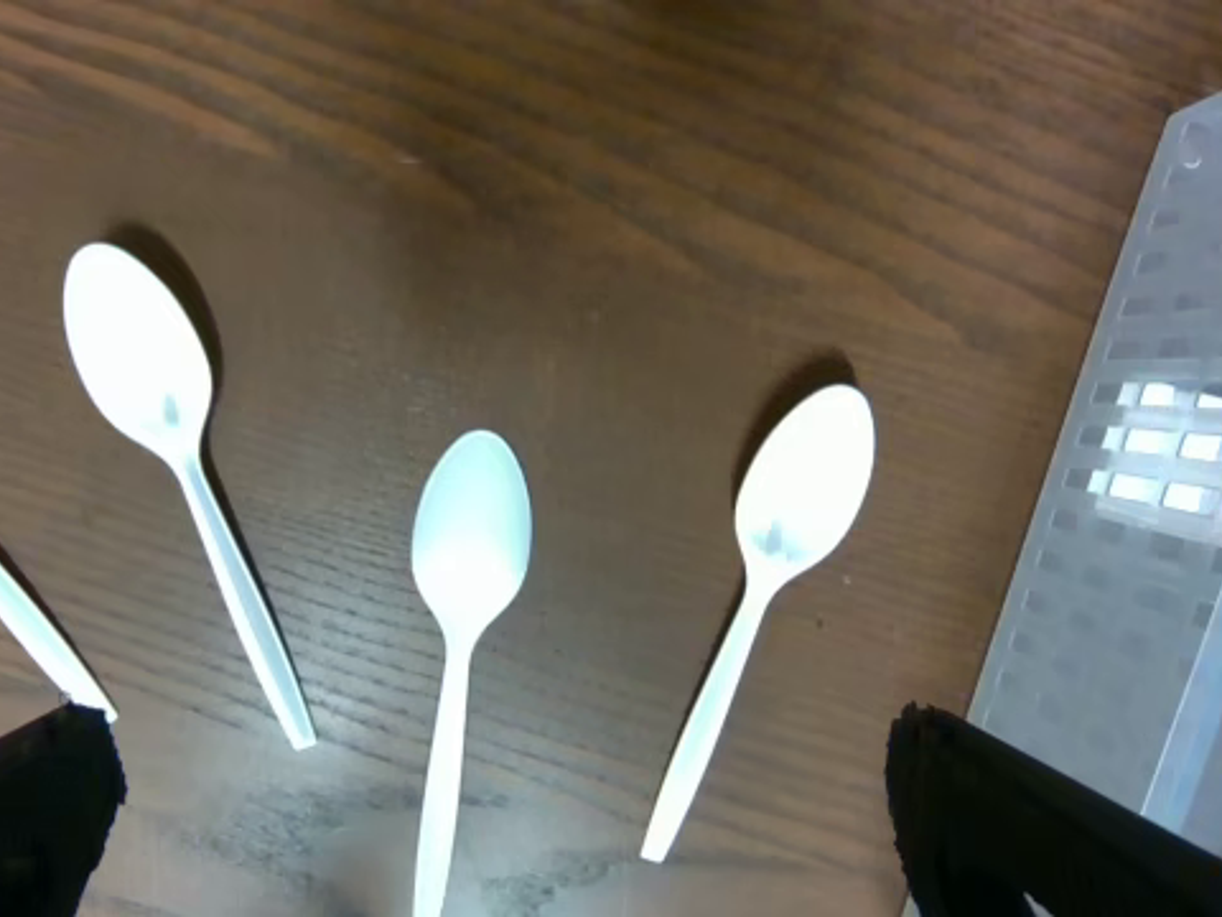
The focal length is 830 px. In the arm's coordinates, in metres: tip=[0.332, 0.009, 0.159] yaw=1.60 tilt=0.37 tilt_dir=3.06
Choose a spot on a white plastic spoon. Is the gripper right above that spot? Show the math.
White plastic spoon: at (472, 526)
Spot straight below the gripper: (465, 522)
Gap right in the image ≈ 0.003 m
Gap up in the image ≈ 0.000 m
Image right, in the arm's axes = (cos(yaw), sin(yaw)) = (cos(1.60), sin(1.60)) = (-0.029, 1.000)
Image up, in the arm's axes = (-sin(yaw), cos(yaw)) = (-1.000, -0.029)
Move = gap right · image right + gap up · image up = 0.003 · (-0.029, 1.000) + 0.000 · (-1.000, -0.029) = (0.000, 0.003) m
Goal = tip + move = (0.332, 0.009) + (0.000, 0.003) = (0.332, 0.012) m
Length of the move = √(0.000² + 0.003²) = 0.003 m
Lined up (within 0.02 m)? 0.003 < 0.02, so yes
